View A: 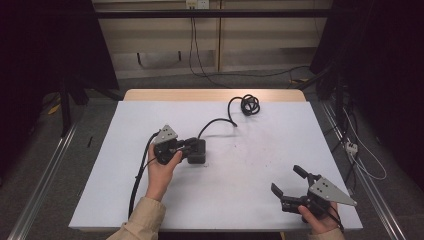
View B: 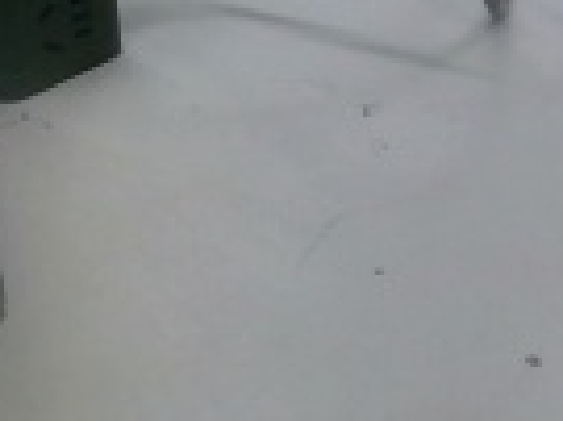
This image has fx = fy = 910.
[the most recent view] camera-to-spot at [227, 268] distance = 238 mm
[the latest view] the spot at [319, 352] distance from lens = 212 mm
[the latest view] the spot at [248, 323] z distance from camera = 221 mm
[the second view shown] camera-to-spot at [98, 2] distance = 328 mm
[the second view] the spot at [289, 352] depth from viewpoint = 212 mm
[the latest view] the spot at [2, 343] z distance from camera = 219 mm
